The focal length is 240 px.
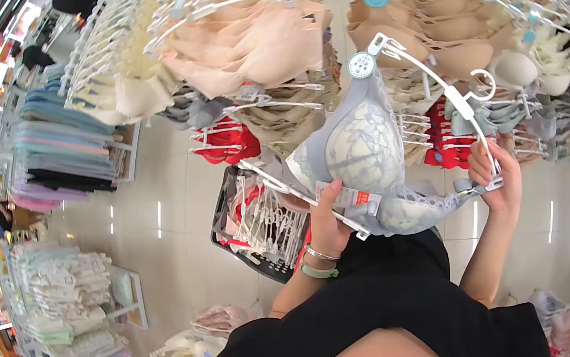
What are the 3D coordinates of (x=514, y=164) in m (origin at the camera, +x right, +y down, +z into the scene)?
(0.299, -0.027, 0.207)

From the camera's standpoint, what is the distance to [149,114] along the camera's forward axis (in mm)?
593

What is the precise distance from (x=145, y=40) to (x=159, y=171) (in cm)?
150.1

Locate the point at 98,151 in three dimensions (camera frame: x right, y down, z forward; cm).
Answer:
(-125.5, -20.8, 123.9)

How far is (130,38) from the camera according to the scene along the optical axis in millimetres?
397

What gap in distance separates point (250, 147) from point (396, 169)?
895 mm

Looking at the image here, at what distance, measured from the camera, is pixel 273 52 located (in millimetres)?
354

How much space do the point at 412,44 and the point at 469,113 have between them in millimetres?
197

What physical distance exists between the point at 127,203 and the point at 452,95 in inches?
90.99

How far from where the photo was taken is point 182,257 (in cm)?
163.7

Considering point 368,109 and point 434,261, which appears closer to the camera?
point 368,109

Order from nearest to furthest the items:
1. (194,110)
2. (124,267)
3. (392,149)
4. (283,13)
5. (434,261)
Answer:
1. (392,149)
2. (283,13)
3. (434,261)
4. (194,110)
5. (124,267)

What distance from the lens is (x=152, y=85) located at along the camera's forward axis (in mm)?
488

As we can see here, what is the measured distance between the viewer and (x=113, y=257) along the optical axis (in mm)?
1866

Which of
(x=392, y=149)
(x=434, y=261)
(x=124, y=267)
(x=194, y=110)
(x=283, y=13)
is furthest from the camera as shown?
(x=124, y=267)

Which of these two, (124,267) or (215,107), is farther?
(124,267)

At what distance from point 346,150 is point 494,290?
36.0cm

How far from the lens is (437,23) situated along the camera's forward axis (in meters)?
0.340

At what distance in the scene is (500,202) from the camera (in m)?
0.237

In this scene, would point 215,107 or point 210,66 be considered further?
point 215,107

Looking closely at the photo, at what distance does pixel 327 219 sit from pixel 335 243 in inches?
1.84

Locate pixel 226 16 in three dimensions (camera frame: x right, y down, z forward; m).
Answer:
(-0.128, -0.341, 0.411)

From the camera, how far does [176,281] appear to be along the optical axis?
1.598 m
